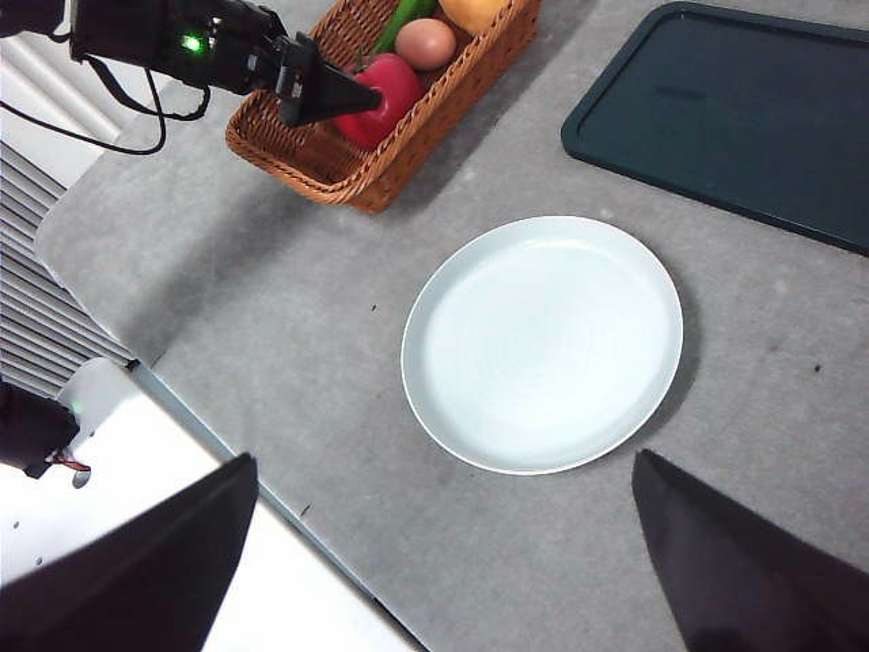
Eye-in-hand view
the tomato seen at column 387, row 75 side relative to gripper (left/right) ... left
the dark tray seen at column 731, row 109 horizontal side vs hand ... right
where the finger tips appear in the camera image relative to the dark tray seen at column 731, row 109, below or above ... below
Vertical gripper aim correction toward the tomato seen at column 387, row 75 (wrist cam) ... up
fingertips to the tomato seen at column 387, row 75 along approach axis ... 42.8 centimetres
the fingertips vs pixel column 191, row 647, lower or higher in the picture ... higher
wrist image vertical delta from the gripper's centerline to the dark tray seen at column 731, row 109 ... up: 5.6 centimetres
